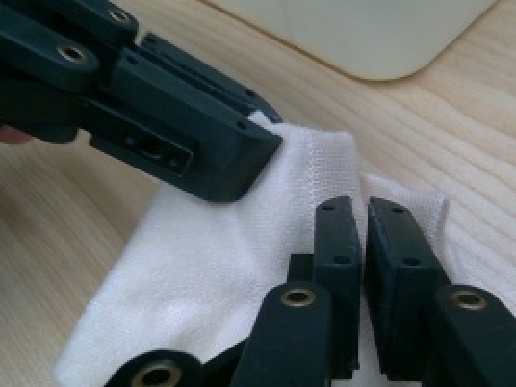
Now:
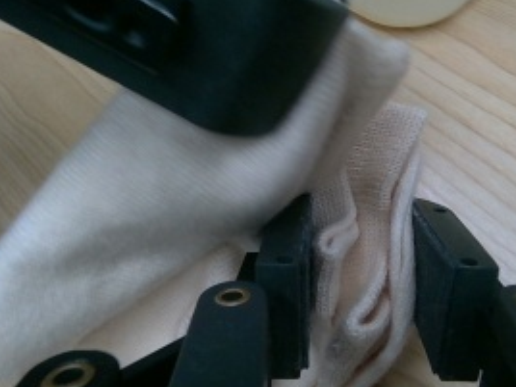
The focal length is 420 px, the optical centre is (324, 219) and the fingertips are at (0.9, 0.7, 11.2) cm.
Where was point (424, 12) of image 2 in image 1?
[398, 68]
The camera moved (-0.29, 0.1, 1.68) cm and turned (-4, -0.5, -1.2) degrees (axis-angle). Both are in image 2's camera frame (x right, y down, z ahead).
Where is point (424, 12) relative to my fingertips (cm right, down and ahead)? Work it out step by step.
Match in image 1: (398, 68)
Lens distortion: small
With the camera's turn undone = (398, 68) rotated by (4, 0.5, 1.2) degrees = (407, 35)
Shift in y = 35 − 12 = 23 px
Pixels from centre = 35 − 219 = -184 px
Depth = (focal length × move down − pixels from centre × move ahead) / shift = (420 × 0.1 − (-184) × 1.68) / 23 = (42 − (-309.12)) / 23 = 351.12 / 23 = 15.3 cm
Right of the camera = (x − centre x) × depth / focal length = (424 − 324) × 15.3 / 420 = 3.6 cm
Down from the camera = (y − centre y) × depth / focal length = (12 − 219) × 15.3 / 420 = -7.5 cm
From the fingertips = (right, down, depth) − fingertips = (3.6, -7.5, 15.3) − (0.9, 0.7, 11.2) = (2.7, -8.2, 4.1) cm
If I closed now, would that point be between the fingertips? no
